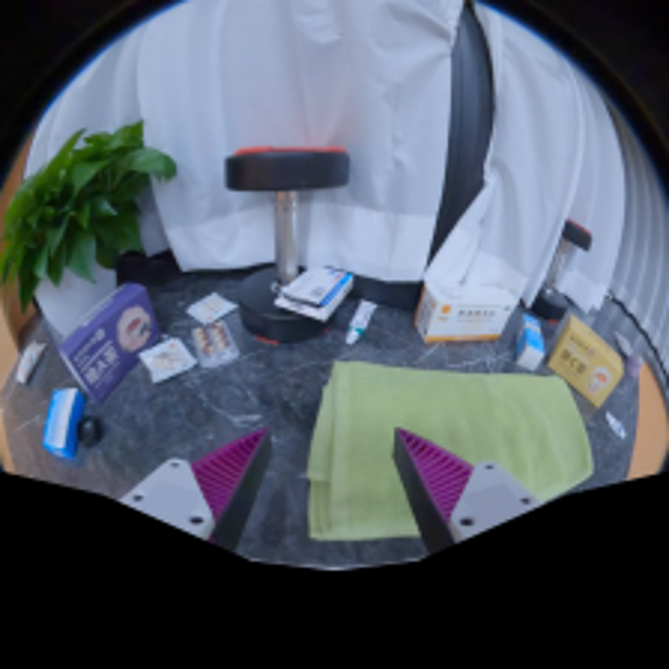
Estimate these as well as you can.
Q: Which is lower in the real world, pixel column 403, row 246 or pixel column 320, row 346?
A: The one that's lower is pixel column 320, row 346.
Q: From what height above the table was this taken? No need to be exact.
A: The camera is 25 cm above the table.
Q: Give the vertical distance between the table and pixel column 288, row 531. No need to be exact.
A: Relative to the table, the height of pixel column 288, row 531 is 0 cm.
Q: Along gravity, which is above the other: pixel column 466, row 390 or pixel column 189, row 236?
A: The one that's higher is pixel column 189, row 236.
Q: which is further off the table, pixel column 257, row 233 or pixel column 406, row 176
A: Of pixel column 257, row 233 and pixel column 406, row 176, pixel column 406, row 176 is higher.
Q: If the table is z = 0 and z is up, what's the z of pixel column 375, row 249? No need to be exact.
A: Relative to the table, the height of pixel column 375, row 249 is 11 cm.
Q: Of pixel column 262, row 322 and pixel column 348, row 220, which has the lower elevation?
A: Of pixel column 262, row 322 and pixel column 348, row 220, pixel column 262, row 322 is lower.
